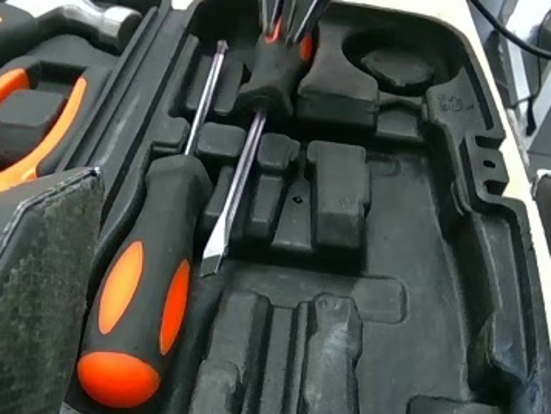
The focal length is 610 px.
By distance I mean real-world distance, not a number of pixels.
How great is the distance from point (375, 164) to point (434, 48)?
84 millimetres

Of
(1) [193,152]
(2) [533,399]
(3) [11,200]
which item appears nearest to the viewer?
(3) [11,200]

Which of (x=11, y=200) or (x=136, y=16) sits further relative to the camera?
(x=136, y=16)

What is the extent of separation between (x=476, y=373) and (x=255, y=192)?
97 mm

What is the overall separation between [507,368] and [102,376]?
4.40 inches

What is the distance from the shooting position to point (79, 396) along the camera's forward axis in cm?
16.5

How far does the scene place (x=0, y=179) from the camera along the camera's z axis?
20.7 centimetres

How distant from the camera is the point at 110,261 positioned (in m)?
0.19

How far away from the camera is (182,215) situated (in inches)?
7.86

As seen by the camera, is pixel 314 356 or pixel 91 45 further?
pixel 91 45

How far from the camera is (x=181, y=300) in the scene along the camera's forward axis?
0.601 feet

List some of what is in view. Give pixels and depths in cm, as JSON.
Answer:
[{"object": "thin screwdriver", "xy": [272, 57], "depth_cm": 26.0}]

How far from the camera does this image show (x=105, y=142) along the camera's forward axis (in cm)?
21.9

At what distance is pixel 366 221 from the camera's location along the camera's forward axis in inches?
9.11

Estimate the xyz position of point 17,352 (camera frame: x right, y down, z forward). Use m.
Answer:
(-0.029, 0.016, 0.067)

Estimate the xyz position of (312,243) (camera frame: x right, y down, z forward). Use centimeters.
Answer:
(1.3, 1.3, 21.2)

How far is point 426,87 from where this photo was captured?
11.45 inches
